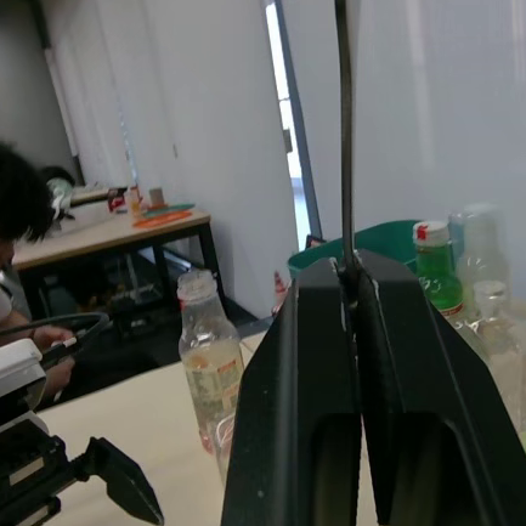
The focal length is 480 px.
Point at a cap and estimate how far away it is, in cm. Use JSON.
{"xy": [426, 232], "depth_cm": 52.6}
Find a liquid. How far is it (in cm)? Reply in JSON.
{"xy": [214, 366], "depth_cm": 48.3}
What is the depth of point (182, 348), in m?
0.493
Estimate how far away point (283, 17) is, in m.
1.333
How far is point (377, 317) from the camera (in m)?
0.070
